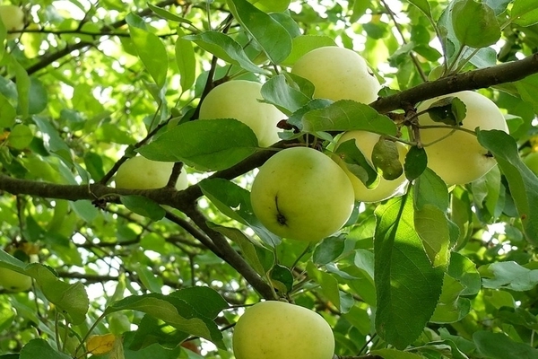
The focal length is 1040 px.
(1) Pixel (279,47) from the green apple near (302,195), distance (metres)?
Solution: Just about 0.140 metres.
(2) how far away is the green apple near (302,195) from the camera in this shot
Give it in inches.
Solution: Its depth is about 25.8 inches.
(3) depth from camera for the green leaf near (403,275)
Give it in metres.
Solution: 0.689 metres.
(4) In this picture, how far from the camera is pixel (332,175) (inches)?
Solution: Looks like 26.1 inches.
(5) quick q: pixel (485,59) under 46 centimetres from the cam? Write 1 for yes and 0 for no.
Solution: 0
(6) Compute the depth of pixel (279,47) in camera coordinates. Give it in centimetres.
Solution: I'd estimate 74.6 centimetres.
